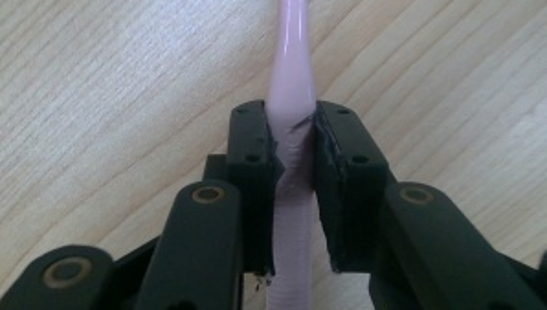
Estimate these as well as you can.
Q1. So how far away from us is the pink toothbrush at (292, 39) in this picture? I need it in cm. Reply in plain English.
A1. About 9.8 centimeters from the camera.

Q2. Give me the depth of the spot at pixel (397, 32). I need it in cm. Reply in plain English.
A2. Approximately 12.7 centimeters.

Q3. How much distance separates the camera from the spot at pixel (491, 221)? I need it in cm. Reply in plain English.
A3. The depth is 14.2 centimeters.

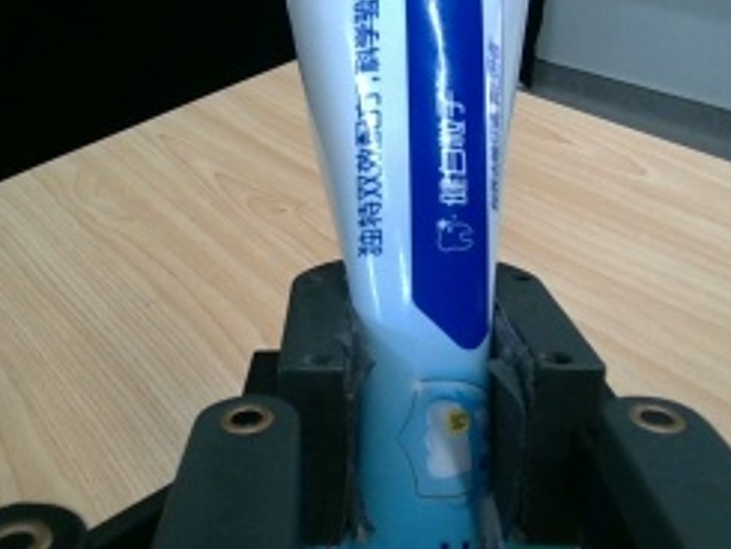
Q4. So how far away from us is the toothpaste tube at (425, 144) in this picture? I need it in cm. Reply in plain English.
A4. About 7.8 centimeters from the camera.

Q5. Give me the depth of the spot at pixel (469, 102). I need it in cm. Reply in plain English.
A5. Approximately 7.7 centimeters.

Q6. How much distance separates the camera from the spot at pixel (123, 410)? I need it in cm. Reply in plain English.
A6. The depth is 26.1 centimeters.

